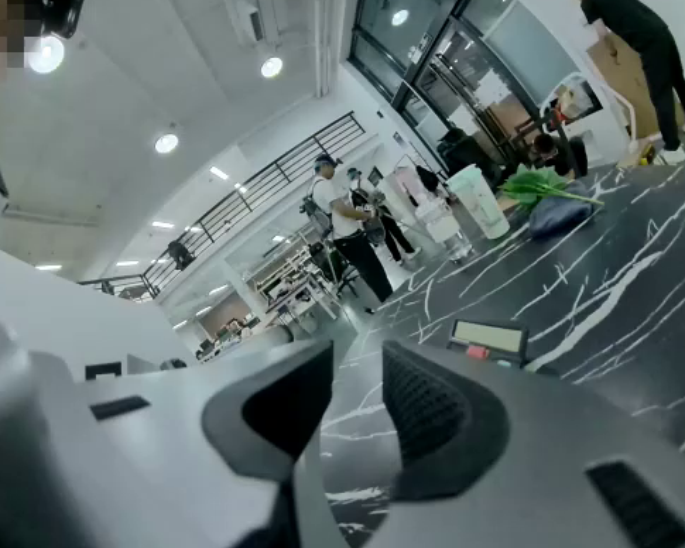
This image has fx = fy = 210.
[INFO] pixel <164, 164> camera depth: 4.11 m.
[INFO] estimated depth of pixel <345, 398>: 0.40 m.
[INFO] distance camera to pixel <163, 170>: 4.20 m.
[INFO] pixel <352, 158> camera depth: 5.34 m.
[INFO] pixel <219, 168> depth (from camera): 5.20 m.
[INFO] distance camera to pixel <263, 216>: 4.99 m.
[INFO] pixel <181, 291> depth value: 5.06 m.
